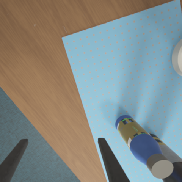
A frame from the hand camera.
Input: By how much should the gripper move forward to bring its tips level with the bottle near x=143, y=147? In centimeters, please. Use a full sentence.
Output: For the fingertips to be even with the bottle near x=143, y=147, the arm must advance 6.9 cm.
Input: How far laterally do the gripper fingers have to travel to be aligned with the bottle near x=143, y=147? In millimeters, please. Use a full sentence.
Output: Laterally, the bottle near x=143, y=147 lies away from the gripper tips by 118 mm to the right.
